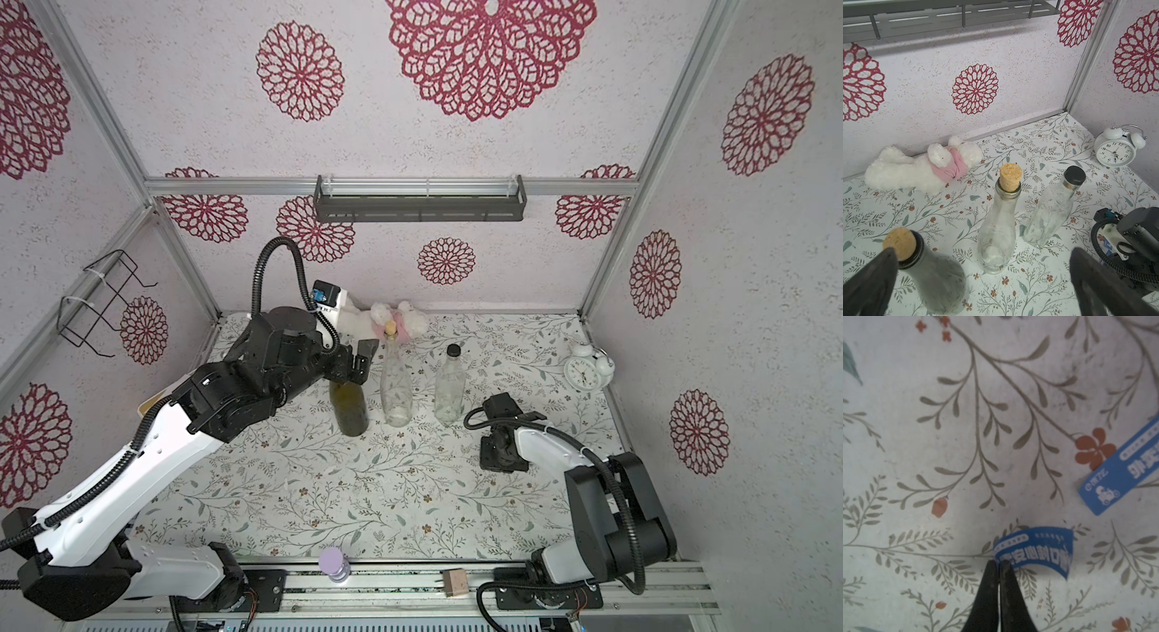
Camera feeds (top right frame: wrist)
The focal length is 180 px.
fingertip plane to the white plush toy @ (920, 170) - 33.8cm
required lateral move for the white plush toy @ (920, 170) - Left
